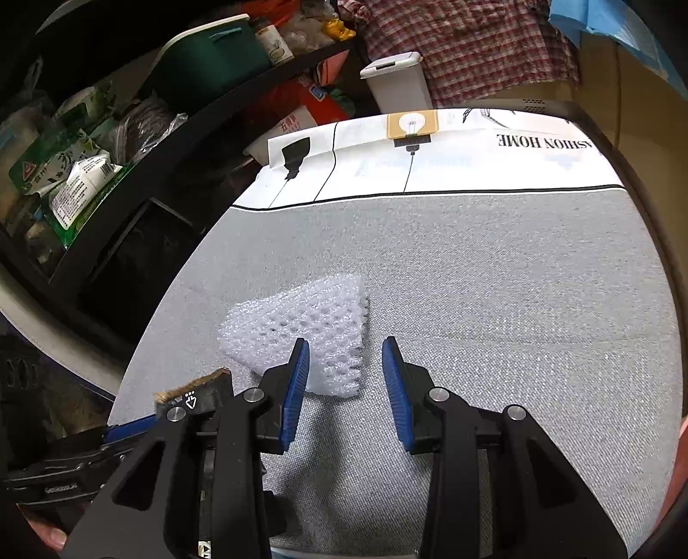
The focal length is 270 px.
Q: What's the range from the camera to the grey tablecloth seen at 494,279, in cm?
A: 13.5 cm
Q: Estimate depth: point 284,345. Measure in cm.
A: 13.4 cm
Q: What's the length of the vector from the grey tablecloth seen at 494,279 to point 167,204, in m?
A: 0.526 m
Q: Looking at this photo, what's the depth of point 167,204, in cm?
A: 40.8 cm
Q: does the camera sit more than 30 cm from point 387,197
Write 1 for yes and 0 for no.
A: 0
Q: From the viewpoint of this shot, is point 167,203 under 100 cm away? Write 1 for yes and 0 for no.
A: 1
